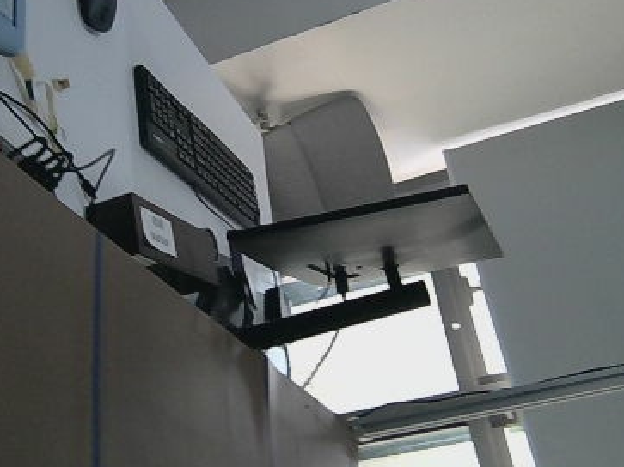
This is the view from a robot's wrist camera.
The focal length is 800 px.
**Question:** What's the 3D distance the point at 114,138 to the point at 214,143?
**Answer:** approx 30.4 cm

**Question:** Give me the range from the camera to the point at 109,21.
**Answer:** Around 100.9 cm.

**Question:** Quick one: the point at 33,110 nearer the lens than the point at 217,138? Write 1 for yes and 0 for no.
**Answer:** 1

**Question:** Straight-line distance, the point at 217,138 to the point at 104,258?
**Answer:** Estimated: 61.7 cm.

